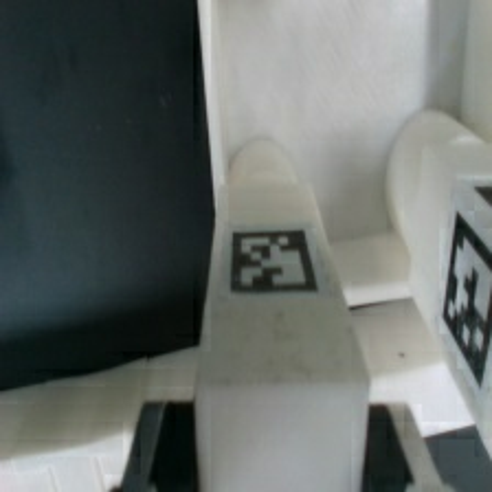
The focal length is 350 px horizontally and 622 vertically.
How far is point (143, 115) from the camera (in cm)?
14.0
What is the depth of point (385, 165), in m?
0.145
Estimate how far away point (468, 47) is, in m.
0.134
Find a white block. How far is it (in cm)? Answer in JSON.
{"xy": [282, 389], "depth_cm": 6.3}
